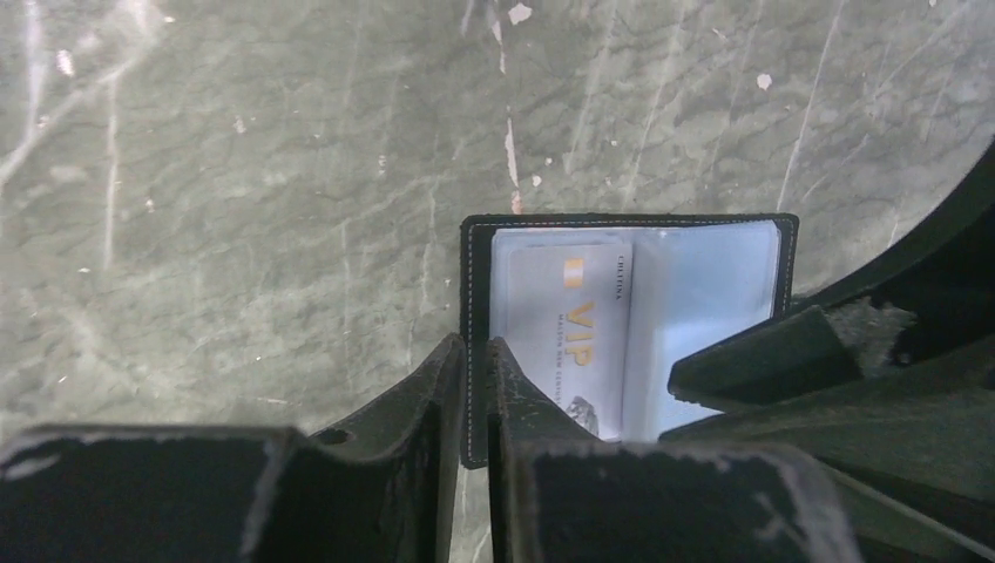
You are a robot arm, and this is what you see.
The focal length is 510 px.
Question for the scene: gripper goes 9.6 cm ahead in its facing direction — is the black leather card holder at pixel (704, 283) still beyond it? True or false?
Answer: False.
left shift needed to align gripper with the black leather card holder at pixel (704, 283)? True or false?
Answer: False.
